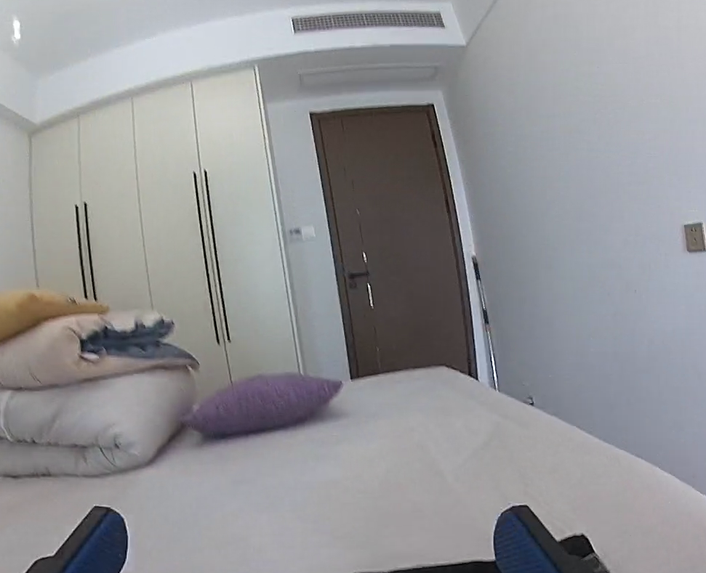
1. Which one's nearer, point (x=505, y=494) or point (x=43, y=83)?
point (x=505, y=494)
2. How far from the camera would you say point (x=317, y=172) is (meters)? Round it.
3.2m
3. point (x=171, y=470) vs point (x=555, y=355), which is further away
point (x=555, y=355)
